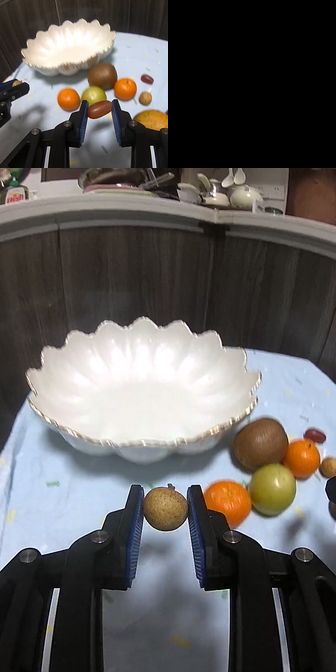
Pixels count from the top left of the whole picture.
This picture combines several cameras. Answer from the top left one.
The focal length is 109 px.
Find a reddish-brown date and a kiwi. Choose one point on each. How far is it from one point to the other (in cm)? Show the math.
Reddish-brown date: at (99, 109), depth ≈ 10.5 cm
Kiwi: at (102, 76), depth ≈ 21.3 cm
Offset in the image plane ≈ 3.3 cm
Depth offset = 21.3 - 10.5 = 10.8 cm
Total distance = sqrt(offset in the image plane^2 + depth offset^2) = sqrt(3.3^2 + 10.8^2) = 11.3 cm
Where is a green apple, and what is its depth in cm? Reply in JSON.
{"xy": [93, 95], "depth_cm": 18.2}
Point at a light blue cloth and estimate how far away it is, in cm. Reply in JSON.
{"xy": [159, 62], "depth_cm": 29.5}
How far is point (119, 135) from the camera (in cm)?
6.6
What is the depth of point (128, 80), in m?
0.21
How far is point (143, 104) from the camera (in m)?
0.20
